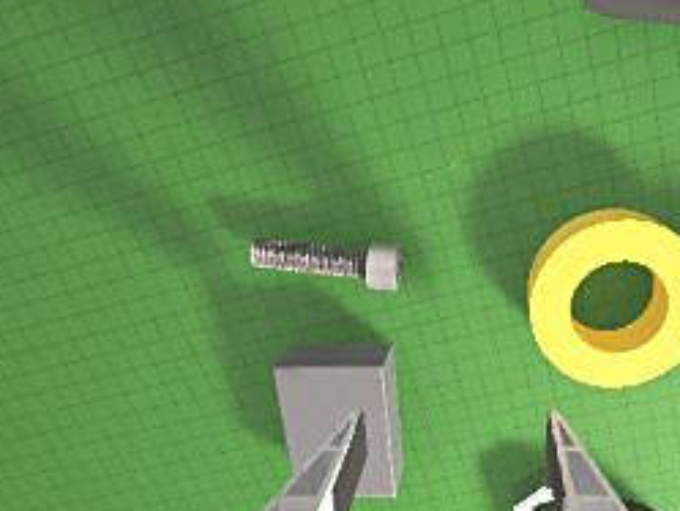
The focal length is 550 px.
How far is pixel <615, 162> from where the picture was taken? (in centimetres) Digits only.
Answer: 16.5
Say the depth of the plug at pixel <659, 4>. (in centimetres) Digits only.
Answer: 14.4
Estimate the distance between the camera and the block at pixel <334, 392>. (in centimetres) Digits only.
Answer: 19.2
Pixel <626, 50> and pixel <236, 457>: which one is nearer to the camera?
Answer: pixel <626, 50>
distance the bolt at pixel <334, 260> and the block at pixel <334, 392>
(in centimetres) Digits only.
Answer: 4.5
What's the camera's distance to the bolt at pixel <334, 260>? (in centimetres) Digits only.
Answer: 18.8
please estimate depth for pixel <449, 435>
(in centimetres) Digits only.
Answer: 20.7
What is the depth value of pixel <618, 430>? (in centimetres) Digits only.
Answer: 18.7
